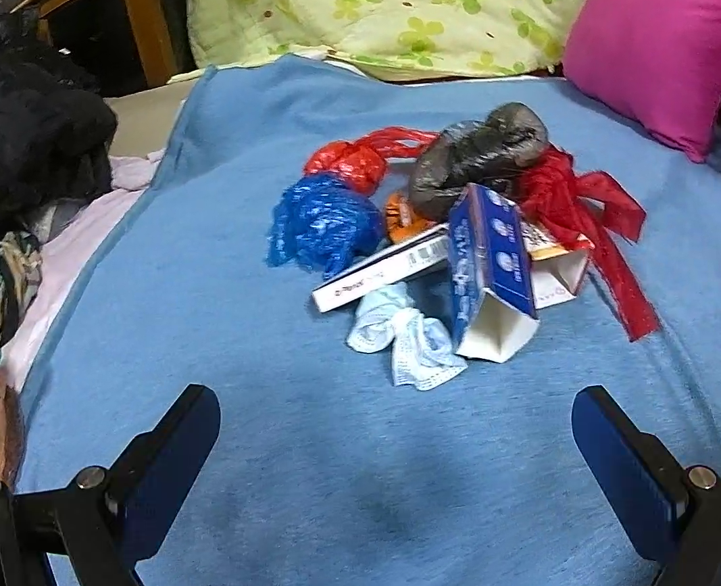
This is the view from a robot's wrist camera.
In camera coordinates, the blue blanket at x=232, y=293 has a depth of 33.3 centimetres.
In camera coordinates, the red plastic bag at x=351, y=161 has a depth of 36.7 centimetres.
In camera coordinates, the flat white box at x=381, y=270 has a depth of 28.1 centimetres.
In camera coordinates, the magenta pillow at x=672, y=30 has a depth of 33.9 centimetres.
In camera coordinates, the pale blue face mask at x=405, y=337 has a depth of 24.6 centimetres.
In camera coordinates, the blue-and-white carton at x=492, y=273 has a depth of 19.9 centimetres.
